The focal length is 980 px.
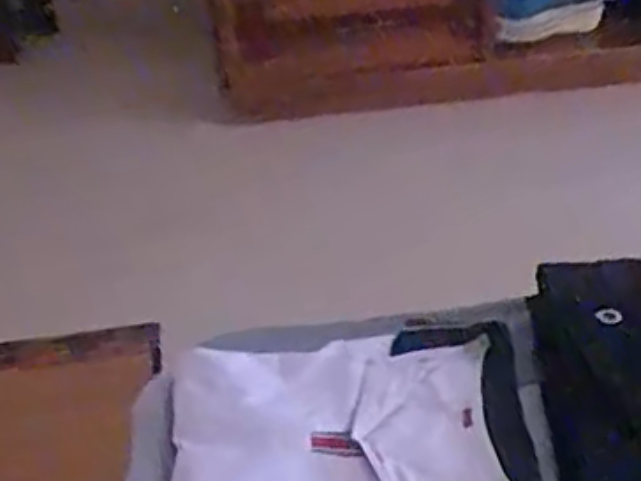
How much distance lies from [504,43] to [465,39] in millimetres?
82

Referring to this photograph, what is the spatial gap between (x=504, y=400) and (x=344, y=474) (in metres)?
0.152

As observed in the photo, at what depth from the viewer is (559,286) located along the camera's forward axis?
90.7cm

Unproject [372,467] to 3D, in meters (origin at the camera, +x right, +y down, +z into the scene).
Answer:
(0.042, 0.183, 0.782)

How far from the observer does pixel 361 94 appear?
1998 mm

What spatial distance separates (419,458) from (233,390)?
0.577ft

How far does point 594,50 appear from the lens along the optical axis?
2.002 m

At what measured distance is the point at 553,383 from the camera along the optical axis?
0.827 metres

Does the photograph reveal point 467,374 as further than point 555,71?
No

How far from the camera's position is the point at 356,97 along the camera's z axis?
1.998m

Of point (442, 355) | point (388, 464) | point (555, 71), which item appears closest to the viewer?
point (388, 464)

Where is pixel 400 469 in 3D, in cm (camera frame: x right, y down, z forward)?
(6.4, 18.5, 78.3)

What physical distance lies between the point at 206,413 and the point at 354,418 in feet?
0.411

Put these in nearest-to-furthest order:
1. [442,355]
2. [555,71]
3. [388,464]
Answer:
[388,464] → [442,355] → [555,71]

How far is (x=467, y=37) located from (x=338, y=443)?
1274 millimetres

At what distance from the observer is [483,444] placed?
798mm

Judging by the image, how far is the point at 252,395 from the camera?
85.3 centimetres

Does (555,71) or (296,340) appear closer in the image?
(296,340)

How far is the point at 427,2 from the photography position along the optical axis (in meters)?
1.838

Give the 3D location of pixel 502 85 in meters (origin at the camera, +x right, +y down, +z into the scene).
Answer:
(0.378, -0.322, 2.023)

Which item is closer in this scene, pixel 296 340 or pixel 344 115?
pixel 296 340

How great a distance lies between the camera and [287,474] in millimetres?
779

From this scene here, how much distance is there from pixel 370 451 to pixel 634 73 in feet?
4.906
